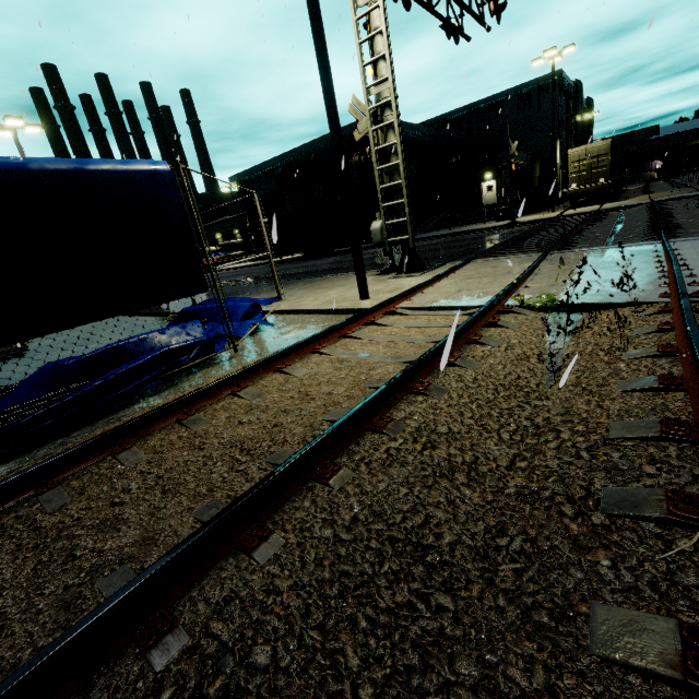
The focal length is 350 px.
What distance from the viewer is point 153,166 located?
16.5 feet

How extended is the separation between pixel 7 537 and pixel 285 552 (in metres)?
2.16

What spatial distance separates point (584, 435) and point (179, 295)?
533cm

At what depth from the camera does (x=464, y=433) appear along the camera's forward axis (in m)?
2.75

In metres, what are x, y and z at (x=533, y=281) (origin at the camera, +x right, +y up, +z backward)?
(3.61, 1.34, -6.86)

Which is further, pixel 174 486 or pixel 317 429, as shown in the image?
pixel 317 429

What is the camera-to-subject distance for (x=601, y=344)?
3.84m

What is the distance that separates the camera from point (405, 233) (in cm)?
1004

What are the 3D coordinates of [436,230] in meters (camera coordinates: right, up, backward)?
(8.59, 11.72, -34.56)

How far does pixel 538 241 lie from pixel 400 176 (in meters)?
7.12

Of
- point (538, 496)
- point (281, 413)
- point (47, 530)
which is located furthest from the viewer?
point (281, 413)

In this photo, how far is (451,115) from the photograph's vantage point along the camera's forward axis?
53.2 m

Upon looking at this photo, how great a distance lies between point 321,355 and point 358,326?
4.08 feet

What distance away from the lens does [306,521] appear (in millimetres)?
2074

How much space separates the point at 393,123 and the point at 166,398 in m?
8.68

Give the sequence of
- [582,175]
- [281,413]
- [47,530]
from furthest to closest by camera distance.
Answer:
[582,175]
[281,413]
[47,530]

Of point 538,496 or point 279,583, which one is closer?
point 279,583

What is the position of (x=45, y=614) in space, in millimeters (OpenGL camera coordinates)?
(-1594, -1388, -1831)

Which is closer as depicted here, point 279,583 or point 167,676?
point 167,676

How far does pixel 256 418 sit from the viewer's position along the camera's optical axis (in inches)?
139

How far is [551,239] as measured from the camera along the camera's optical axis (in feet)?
43.9

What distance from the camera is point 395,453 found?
257cm

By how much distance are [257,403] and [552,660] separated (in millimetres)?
3185
